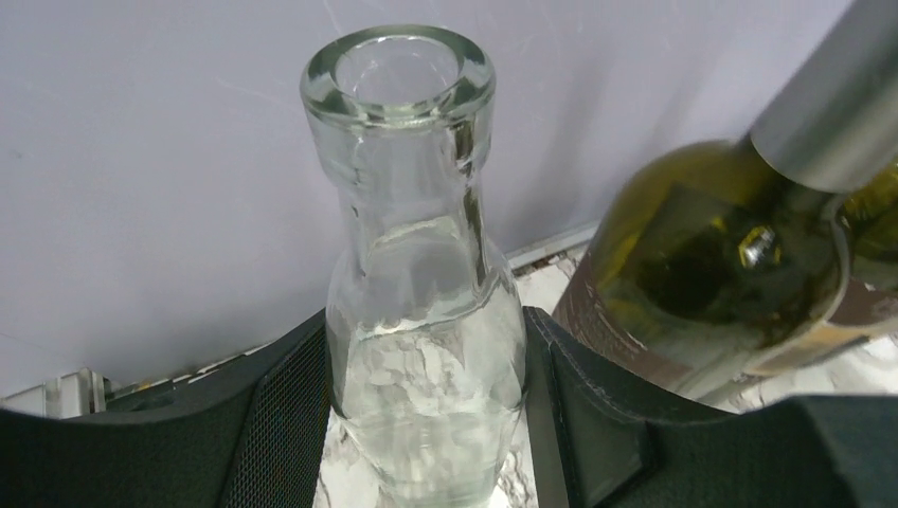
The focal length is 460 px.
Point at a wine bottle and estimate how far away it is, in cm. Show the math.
Location: (708, 279)
Edge pixels: (710, 141), (840, 298)
Size in pixels = √((840 − 710)² + (298 − 141)²) = 204 px
True size ≈ 5.9 cm
Distance = focal length × true size / size in pixels = 460 × 5.9 / 204 = 13.3 cm
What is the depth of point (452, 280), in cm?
10.0
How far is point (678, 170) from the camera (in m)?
0.138
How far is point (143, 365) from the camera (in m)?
0.310
